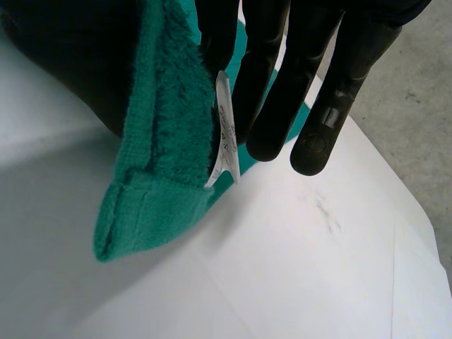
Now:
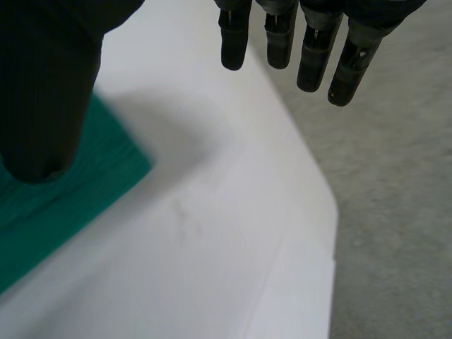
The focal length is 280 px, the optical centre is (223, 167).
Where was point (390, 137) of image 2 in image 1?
out of view
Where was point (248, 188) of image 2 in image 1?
[358, 197]
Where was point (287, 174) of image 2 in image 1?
[381, 187]
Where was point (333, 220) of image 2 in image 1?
[430, 233]
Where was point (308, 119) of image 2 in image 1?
[388, 139]
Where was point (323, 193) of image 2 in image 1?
[414, 206]
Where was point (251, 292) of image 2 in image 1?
[385, 281]
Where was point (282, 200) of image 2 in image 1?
[384, 209]
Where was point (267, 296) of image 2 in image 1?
[397, 287]
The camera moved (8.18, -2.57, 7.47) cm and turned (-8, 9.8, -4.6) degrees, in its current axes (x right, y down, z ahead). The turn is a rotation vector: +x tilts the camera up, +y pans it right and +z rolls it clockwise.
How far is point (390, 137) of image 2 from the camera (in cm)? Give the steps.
Match in image 1: out of view, so can't triangulate
Depth ≈ 49.2 cm
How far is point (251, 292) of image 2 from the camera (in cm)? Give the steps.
Match in image 1: (385, 281)
Lens distortion: small
Corrected for the turn = (385, 281) rotated by (8, -9.8, 4.6) degrees = (314, 240)
Shift in x = 314 - 251 = 63 px
Pixels from centre = 314 - 223 = 91 px
Depth = (focal length · move right - pixels from centre · move ahead) / shift = (280 · 8.18 - 91 · 7.47) / 63 = (2290.4 - 679.77) / 63 = 1610.63 / 63 = 25.6 cm
